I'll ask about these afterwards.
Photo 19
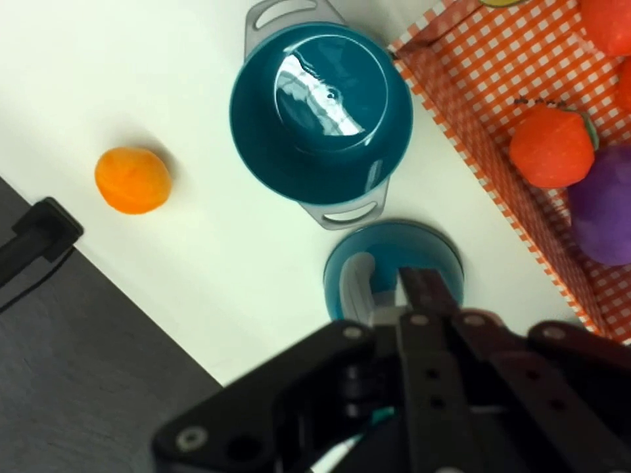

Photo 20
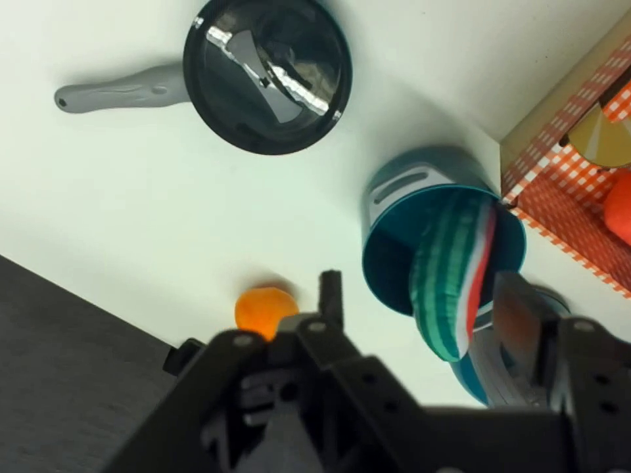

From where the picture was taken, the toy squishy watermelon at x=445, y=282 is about 0.307 metres away.
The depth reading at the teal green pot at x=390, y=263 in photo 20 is 0.399 metres.
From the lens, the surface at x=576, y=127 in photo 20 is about 0.265 metres away.
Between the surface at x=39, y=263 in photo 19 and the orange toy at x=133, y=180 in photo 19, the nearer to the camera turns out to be the orange toy at x=133, y=180 in photo 19.
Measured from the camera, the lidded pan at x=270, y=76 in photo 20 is 0.315 metres away.
